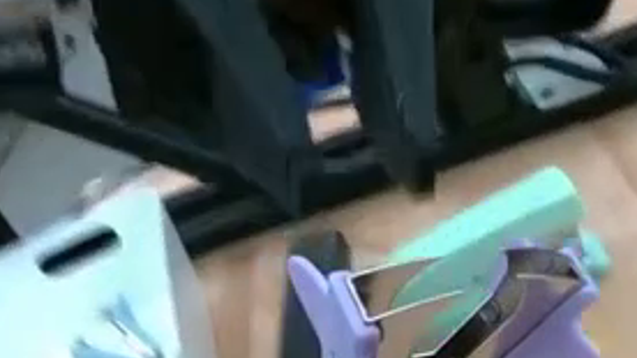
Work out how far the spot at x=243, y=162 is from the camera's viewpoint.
Approx. 14.8 cm.
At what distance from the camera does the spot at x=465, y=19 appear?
Approx. 18.7 cm.
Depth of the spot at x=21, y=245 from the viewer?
Approx. 47.7 cm.
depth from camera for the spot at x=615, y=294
Approx. 36.9 cm.
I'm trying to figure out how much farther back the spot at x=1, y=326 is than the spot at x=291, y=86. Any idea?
Approx. 31.5 cm.
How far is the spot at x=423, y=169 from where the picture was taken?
Approx. 12.9 cm.
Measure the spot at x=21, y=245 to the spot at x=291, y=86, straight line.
Approx. 39.6 cm.
